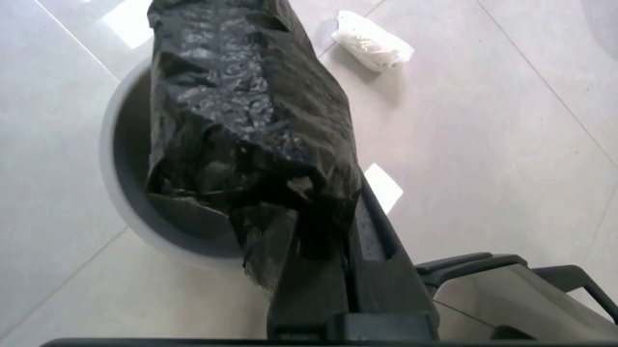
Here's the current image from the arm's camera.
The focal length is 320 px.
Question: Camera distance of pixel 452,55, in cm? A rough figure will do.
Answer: 73 cm, roughly.

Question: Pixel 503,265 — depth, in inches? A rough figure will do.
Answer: It's 15 in away.

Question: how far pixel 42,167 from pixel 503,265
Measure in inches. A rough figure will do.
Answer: That's roughly 25 in.

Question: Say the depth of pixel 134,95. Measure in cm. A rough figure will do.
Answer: 31 cm or so.

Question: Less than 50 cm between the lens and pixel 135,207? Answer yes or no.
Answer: Yes.

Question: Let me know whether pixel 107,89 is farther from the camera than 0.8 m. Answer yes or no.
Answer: No.

